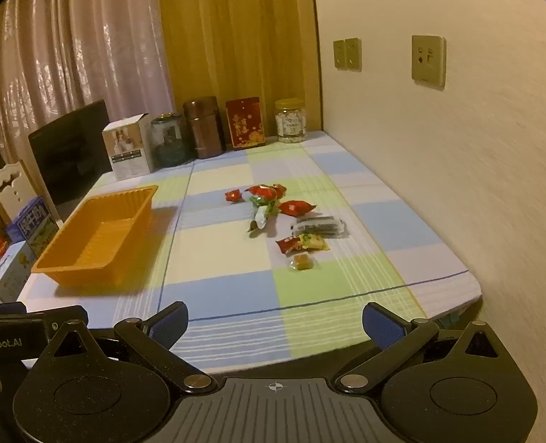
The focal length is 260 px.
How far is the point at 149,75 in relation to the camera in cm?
140.2

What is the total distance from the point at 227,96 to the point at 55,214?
3.138 ft

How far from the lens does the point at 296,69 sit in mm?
816

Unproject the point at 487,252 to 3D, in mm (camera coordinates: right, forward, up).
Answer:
(310, 294, -39)

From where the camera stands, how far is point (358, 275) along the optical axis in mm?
364

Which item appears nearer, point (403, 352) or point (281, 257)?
point (403, 352)

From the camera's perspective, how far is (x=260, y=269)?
397 mm

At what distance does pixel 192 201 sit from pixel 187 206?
0.024m

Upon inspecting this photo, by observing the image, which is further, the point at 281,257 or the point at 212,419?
the point at 281,257

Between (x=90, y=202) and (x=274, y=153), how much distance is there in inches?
21.19

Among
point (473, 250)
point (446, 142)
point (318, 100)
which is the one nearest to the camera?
point (473, 250)

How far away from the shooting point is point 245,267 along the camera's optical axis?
0.403 meters

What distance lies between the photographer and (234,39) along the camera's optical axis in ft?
2.375

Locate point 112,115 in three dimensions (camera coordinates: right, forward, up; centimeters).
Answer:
(-109.0, 149.0, 74.2)

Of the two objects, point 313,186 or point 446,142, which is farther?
point 313,186

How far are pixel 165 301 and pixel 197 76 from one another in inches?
29.02

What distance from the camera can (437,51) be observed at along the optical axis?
11.68 inches

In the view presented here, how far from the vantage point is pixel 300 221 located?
45.9 centimetres

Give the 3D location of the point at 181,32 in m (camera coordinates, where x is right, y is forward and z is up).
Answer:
(-0.297, 0.675, 0.624)

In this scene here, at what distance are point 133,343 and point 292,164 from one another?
0.681 meters

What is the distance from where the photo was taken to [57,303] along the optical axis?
0.355m

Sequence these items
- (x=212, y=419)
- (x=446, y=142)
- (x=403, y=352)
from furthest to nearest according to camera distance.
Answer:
(x=446, y=142) → (x=403, y=352) → (x=212, y=419)

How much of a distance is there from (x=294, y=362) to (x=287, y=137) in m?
0.720
